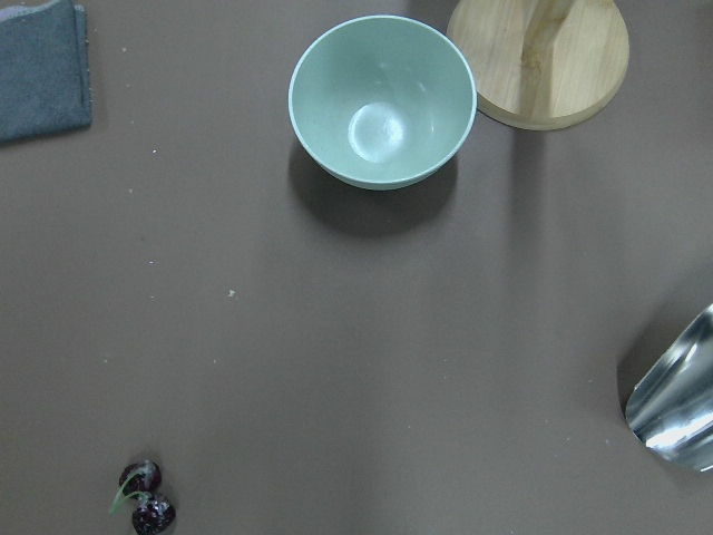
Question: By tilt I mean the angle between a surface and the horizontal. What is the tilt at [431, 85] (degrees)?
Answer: Around 55 degrees

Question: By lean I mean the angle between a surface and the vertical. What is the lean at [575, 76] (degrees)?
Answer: Around 88 degrees

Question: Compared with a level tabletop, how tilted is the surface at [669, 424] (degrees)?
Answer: Around 26 degrees

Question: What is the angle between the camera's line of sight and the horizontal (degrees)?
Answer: Around 77 degrees

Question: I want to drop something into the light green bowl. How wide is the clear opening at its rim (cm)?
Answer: Around 12.6 cm

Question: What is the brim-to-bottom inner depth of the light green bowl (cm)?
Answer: Around 4.7 cm

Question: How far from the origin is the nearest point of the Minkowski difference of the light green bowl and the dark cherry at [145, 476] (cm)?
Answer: Around 23.6 cm

